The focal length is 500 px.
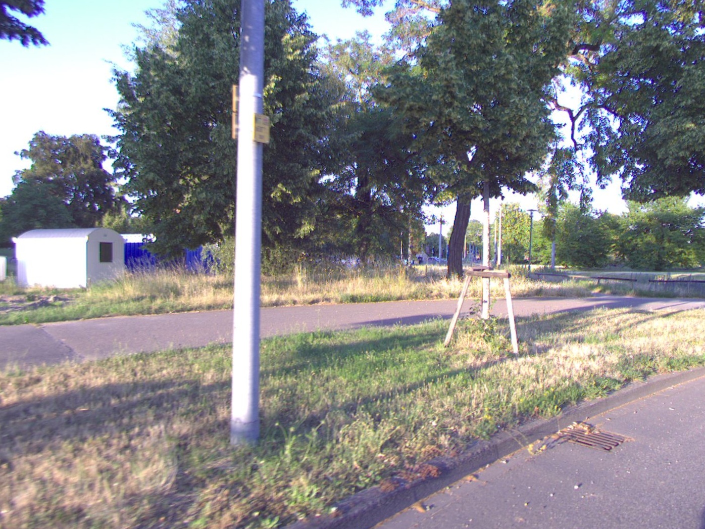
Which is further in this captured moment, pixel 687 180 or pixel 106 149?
pixel 106 149

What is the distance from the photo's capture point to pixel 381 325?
33.9ft

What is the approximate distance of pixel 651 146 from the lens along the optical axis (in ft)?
44.5

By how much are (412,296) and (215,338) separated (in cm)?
808

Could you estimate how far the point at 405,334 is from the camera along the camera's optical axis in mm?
8335

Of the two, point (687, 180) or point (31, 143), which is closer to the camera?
point (687, 180)

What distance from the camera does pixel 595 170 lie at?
1705 cm

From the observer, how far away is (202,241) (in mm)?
15121

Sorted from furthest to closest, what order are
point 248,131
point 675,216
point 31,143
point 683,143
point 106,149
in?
point 31,143 → point 675,216 → point 106,149 → point 683,143 → point 248,131

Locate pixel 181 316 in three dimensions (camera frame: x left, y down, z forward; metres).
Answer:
(3.60, 1.04, 10.67)

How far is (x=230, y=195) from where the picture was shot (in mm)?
13641

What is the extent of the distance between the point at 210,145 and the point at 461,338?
910 cm

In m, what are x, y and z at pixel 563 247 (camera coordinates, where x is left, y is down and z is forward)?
(-25.29, -1.93, 59.40)

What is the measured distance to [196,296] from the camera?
1339cm

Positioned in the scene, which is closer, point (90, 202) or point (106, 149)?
point (106, 149)

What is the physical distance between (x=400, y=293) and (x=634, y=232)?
50189 millimetres

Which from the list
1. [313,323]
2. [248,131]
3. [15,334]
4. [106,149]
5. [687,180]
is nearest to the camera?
[248,131]

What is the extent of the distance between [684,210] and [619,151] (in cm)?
4926

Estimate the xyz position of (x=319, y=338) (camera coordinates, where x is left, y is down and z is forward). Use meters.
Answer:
(0.51, 1.13, 7.94)

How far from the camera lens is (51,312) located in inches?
420

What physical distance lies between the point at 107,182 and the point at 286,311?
7620 millimetres

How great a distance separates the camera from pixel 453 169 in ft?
22.8

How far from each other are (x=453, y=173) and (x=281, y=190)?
6.63m
